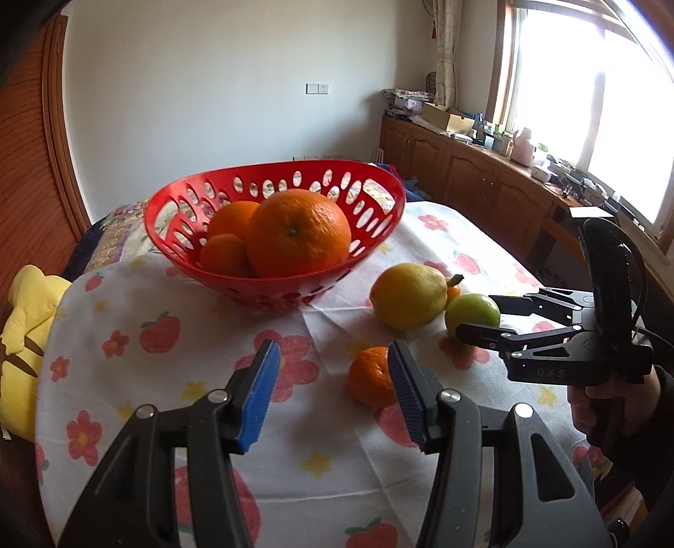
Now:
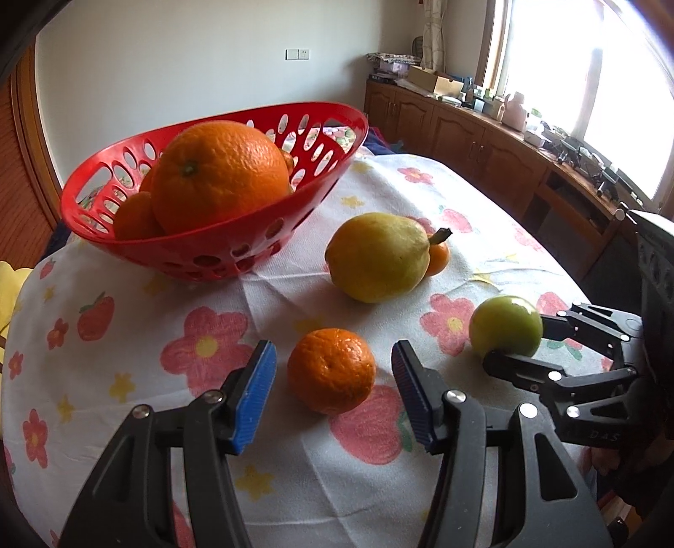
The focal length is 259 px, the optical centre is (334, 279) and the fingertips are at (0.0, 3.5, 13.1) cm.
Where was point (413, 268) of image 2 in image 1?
[435, 305]
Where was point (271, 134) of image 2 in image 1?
[317, 186]
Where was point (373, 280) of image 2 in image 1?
[408, 314]
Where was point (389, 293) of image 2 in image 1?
[417, 323]
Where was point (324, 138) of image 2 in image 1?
[365, 196]
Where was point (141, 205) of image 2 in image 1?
[232, 247]
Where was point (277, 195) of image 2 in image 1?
[347, 252]
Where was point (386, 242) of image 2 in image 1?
[418, 286]
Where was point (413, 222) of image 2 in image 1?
[435, 269]
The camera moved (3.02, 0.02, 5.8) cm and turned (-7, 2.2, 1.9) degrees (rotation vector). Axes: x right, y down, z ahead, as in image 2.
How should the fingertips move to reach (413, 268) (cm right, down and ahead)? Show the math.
Same point in image 1: (435, 305)
Lens distortion: too large to triangulate
Depth by eye ≈ 15.6 cm
Right of the camera ≈ 4.9 cm
Down from the camera ≈ -0.6 cm
Offset = (right, down, depth) - fingertips = (4.9, -0.6, 15.6) - (0.0, 3.5, 13.1) = (4.9, -4.1, 2.5) cm
Would the fingertips close on that exact spot? no
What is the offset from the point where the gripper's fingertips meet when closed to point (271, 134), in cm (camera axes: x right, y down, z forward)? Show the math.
Same point in image 1: (317, 186)
Lens distortion: too large to triangulate
Depth by eye ≈ 24.9 cm
Right of the camera ≈ -6.9 cm
Down from the camera ≈ -16.0 cm
Offset = (right, down, depth) - fingertips = (-6.9, -16.0, 24.9) - (0.0, 3.5, 13.1) = (-6.9, -19.5, 11.8) cm
Would the fingertips close on that exact spot? no
